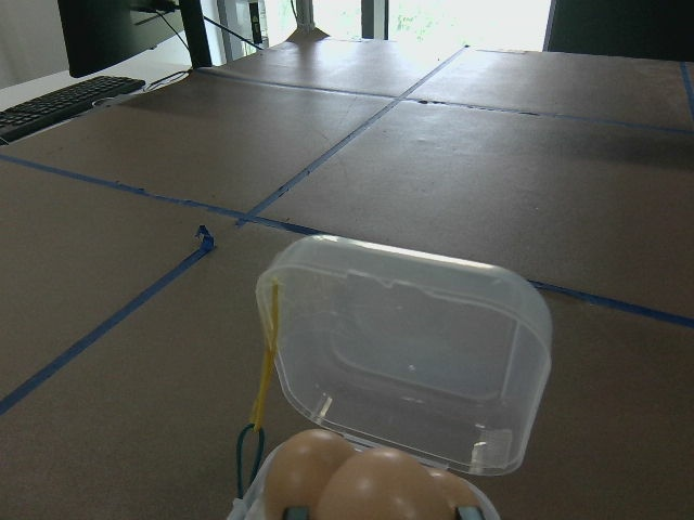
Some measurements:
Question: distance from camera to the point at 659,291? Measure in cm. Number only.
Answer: 37.0

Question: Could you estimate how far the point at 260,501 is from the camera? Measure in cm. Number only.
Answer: 19.6

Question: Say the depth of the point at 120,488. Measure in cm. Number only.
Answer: 25.0

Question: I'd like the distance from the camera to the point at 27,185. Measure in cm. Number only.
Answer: 55.1

